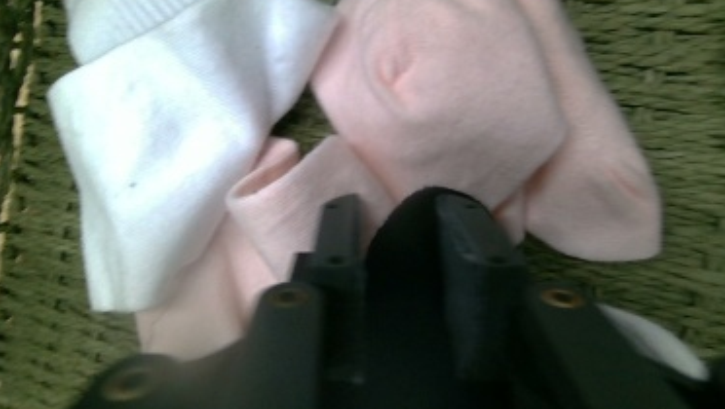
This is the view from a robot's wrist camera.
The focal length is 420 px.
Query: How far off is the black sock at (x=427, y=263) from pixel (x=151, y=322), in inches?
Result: 4.4 inches
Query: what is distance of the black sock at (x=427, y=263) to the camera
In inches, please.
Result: 3.7 inches
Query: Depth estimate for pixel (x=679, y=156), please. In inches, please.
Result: 4.5 inches
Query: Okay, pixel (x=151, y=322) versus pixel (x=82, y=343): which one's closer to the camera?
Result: Pixel (x=151, y=322)
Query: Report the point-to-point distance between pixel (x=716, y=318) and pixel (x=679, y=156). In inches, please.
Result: 1.7 inches
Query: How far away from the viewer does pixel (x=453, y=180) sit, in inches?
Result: 4.1 inches
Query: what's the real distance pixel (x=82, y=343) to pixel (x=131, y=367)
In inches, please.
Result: 6.1 inches
